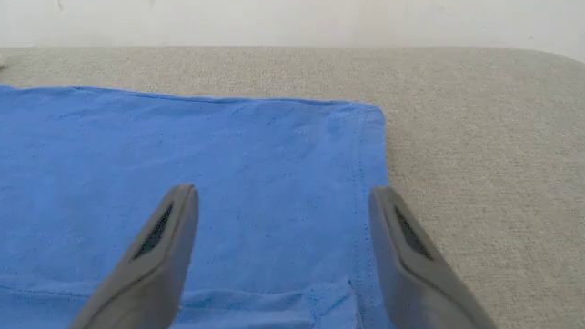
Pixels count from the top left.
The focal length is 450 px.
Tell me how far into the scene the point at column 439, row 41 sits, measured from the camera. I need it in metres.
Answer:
0.541m
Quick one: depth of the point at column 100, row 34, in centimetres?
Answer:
52.6cm
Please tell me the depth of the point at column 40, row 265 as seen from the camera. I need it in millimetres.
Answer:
205mm
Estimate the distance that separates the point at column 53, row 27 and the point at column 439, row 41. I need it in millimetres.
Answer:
465mm
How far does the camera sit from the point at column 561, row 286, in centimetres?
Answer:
21.5cm
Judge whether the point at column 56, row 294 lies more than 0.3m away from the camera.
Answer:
No
